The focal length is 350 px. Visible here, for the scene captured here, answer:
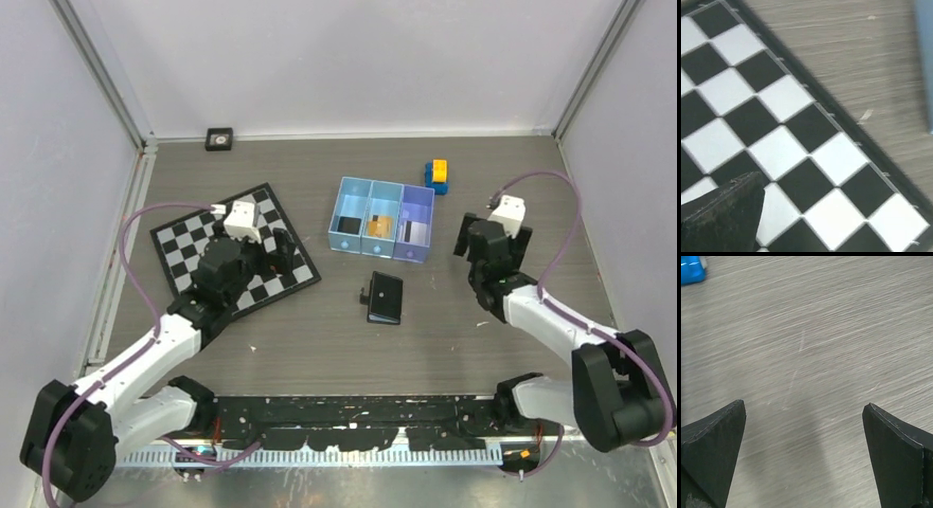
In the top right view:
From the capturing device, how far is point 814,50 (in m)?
0.364

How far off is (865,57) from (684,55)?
16.8 centimetres

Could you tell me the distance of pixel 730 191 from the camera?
0.126 meters

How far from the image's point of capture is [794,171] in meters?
0.288

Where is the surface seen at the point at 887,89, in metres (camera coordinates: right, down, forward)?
(0.081, -0.036, 0.345)

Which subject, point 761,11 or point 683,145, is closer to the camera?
point 683,145

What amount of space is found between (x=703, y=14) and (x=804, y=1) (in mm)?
105

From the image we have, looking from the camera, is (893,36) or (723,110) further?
(893,36)

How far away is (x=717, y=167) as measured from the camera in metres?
0.290

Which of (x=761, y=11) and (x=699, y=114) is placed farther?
(x=761, y=11)

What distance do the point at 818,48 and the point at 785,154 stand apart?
12.7 cm

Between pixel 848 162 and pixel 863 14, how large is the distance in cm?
18.2

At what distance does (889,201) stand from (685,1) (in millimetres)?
267

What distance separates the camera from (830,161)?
0.292 meters

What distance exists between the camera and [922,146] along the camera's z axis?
0.318 m

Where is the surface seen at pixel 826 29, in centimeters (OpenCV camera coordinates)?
(2.3, -10.1, 37.6)

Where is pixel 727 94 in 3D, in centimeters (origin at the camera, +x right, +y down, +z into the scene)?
(-6.5, -2.7, 31.9)

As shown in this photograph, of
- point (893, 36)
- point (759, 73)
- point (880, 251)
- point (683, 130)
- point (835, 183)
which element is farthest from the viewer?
point (893, 36)

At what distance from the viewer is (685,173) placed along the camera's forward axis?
28.8 centimetres

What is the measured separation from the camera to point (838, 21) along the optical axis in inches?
14.97

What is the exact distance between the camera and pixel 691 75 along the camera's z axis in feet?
1.072

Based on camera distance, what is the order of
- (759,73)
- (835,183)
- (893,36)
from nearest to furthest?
(835,183) → (759,73) → (893,36)

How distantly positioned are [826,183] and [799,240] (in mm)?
48
